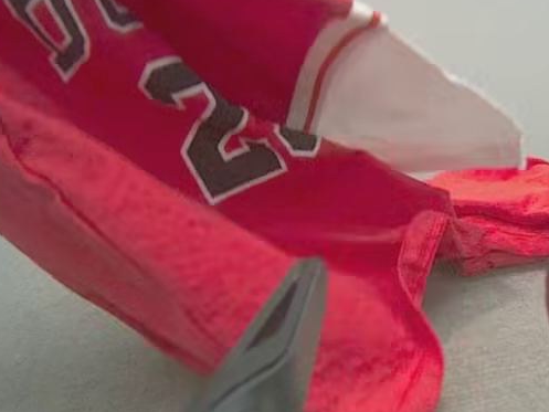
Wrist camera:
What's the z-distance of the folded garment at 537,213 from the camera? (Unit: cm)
Close to 31.6 centimeters.
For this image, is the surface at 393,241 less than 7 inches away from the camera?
no
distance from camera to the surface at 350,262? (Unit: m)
Approximately 0.264 meters.
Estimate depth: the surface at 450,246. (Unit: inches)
Estimated at 12.2 inches.
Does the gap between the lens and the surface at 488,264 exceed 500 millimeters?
no
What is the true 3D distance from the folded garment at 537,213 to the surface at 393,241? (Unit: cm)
11.9 centimeters or so.
